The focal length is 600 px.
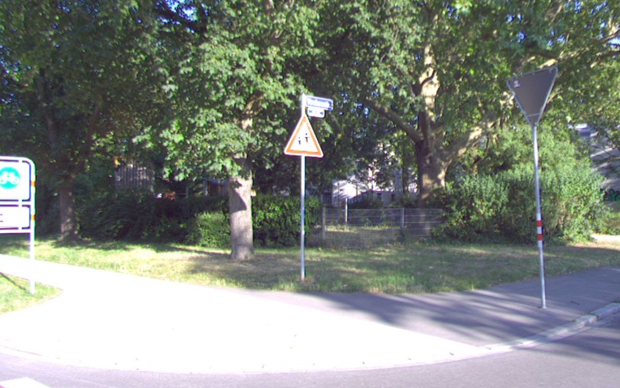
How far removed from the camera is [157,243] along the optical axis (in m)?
19.9

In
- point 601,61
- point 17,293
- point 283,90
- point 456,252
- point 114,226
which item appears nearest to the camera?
point 17,293

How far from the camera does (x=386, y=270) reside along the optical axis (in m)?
11.4

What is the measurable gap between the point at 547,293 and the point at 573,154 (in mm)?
12696

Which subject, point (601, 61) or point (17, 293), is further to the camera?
point (601, 61)

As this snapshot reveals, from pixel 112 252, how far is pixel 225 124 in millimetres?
6479

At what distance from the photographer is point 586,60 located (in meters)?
16.1

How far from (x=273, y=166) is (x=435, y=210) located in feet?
23.4

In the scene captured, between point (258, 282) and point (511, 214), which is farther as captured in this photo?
point (511, 214)

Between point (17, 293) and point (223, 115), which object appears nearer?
point (17, 293)

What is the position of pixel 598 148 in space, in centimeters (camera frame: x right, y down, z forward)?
(2573, -397, 5084)

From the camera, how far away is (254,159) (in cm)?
1401

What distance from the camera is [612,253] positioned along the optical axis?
15.7 m

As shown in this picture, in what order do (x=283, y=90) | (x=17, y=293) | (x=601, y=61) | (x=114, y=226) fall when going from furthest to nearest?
(x=114, y=226) → (x=601, y=61) → (x=283, y=90) → (x=17, y=293)

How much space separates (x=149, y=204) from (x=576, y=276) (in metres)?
14.3

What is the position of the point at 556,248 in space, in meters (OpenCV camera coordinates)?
(7.18, 1.54, 16.69)

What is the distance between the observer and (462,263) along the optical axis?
41.0 ft

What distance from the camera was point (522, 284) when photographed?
10403 millimetres

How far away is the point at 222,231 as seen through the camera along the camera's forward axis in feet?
61.3

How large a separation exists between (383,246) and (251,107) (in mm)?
5615

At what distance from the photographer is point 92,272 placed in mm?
13660

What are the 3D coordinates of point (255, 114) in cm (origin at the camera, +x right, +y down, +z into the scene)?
(-118, -173, 1360)

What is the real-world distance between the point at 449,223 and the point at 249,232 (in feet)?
25.4
